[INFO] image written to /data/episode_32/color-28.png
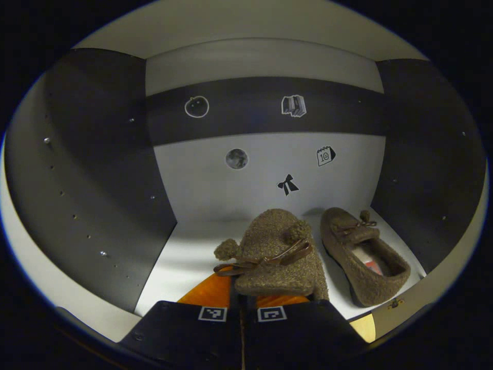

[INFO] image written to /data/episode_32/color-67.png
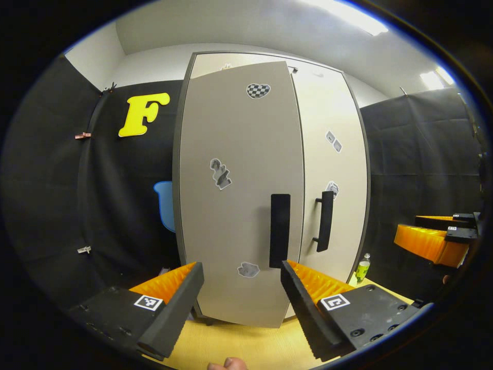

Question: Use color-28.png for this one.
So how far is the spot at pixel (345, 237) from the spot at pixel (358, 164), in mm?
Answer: around 208 mm

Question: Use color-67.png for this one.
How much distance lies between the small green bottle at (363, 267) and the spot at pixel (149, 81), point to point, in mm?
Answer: around 1945 mm

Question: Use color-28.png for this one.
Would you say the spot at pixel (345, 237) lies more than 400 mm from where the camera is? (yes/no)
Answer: no

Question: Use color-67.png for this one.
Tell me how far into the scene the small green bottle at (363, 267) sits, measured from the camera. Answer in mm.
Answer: around 594 mm

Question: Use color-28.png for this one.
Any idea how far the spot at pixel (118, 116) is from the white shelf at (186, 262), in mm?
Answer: around 296 mm

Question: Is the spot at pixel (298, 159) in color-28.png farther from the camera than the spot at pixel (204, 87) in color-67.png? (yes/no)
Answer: no

